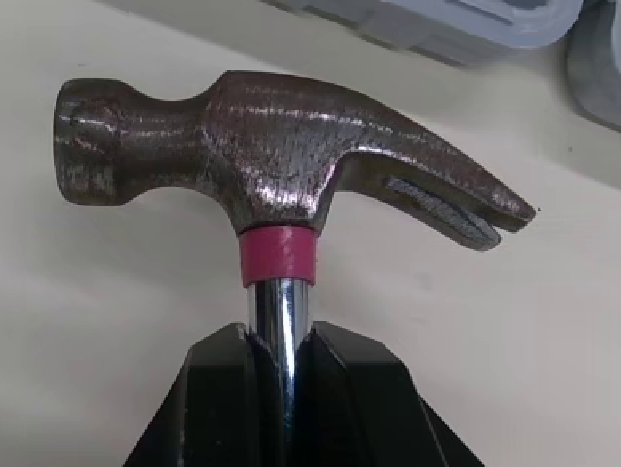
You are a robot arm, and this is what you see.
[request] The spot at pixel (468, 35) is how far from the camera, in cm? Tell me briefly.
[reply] The spot at pixel (468, 35) is at a depth of 13.0 cm.
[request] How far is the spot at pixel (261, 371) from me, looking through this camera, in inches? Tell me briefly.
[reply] From the viewpoint of this photo, the spot at pixel (261, 371) is 3.7 in away.
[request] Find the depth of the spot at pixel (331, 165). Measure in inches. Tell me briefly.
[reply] The distance between the lens and the spot at pixel (331, 165) is 3.9 in.
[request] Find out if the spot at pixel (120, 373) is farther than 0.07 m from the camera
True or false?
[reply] True
